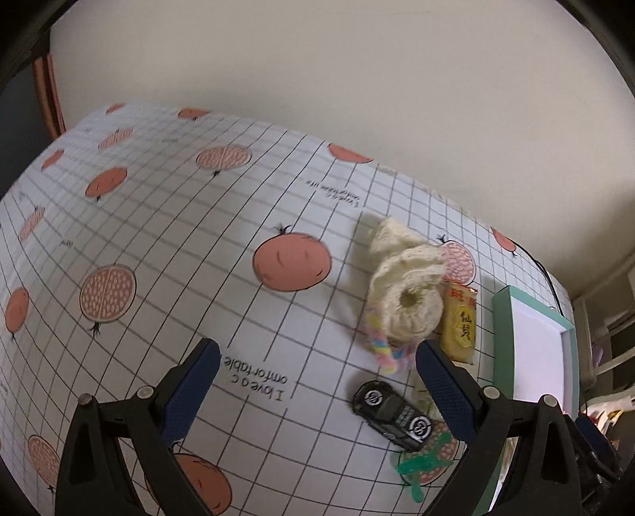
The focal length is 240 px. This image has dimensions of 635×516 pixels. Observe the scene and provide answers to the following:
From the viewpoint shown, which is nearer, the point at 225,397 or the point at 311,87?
the point at 225,397

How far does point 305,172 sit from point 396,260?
6.54 inches

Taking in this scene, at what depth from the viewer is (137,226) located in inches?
7.95

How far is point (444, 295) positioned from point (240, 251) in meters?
0.194

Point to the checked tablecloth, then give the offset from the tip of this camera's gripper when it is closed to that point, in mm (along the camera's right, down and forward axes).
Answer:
[167,222], offset (-151, -84, 81)

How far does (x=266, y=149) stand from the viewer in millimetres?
295

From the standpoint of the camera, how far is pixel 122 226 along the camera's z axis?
0.199 m

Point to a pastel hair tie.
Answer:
[383,349]

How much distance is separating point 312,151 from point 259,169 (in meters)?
0.085

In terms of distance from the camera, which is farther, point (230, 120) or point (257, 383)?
point (230, 120)

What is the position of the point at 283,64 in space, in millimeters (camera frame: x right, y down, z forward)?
(-52, -322, 276)

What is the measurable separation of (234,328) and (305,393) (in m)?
0.073

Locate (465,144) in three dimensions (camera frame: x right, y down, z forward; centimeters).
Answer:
(22.6, -19.2, 28.2)

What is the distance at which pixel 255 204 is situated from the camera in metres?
0.243

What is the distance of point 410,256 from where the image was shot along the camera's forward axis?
19.2 centimetres

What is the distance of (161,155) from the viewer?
0.859 feet

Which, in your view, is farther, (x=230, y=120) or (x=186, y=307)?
(x=230, y=120)

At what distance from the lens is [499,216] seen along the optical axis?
34.1 centimetres

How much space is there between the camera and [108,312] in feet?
0.509
